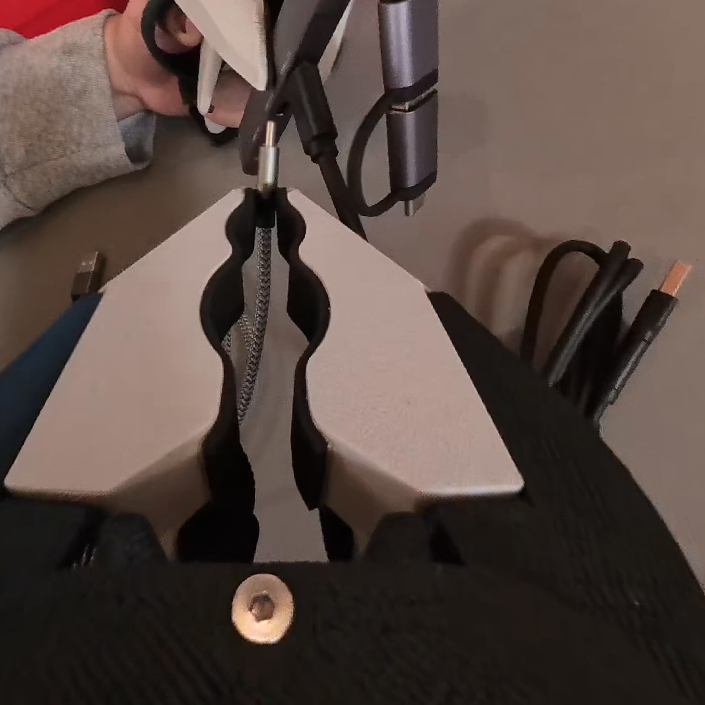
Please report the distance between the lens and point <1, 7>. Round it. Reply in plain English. The depth of point <1, 7> is 24 centimetres.
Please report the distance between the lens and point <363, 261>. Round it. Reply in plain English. The depth of point <363, 261> is 10 centimetres.
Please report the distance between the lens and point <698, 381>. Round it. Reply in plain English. The depth of point <698, 381> is 21 centimetres.
